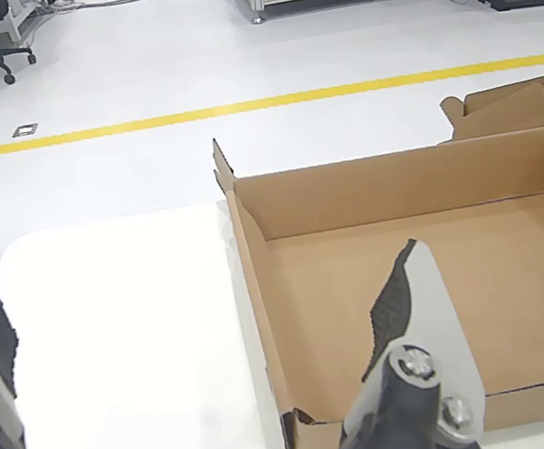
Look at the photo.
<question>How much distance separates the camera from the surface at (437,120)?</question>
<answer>The camera is separated from the surface at (437,120) by 1.98 m.</answer>
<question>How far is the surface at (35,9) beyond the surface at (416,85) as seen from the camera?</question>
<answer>The camera's distance to the surface at (35,9) is greater than its distance to the surface at (416,85) by 1.21 m.</answer>
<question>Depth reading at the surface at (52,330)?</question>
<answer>In this image, the depth of the surface at (52,330) is roughly 0.36 m.</answer>
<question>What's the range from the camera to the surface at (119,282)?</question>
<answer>The surface at (119,282) appears at a camera distance of 0.41 m.</answer>
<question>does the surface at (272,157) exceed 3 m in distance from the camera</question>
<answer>Nope</answer>
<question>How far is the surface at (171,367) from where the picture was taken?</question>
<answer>The range from the camera to the surface at (171,367) is 0.34 m.</answer>
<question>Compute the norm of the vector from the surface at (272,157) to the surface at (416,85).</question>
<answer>The distance from the surface at (272,157) to the surface at (416,85) is 0.86 m.</answer>
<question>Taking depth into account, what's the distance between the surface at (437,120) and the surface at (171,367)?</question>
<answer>A string stretched from the surface at (437,120) to the surface at (171,367) would measure 1.89 m.</answer>
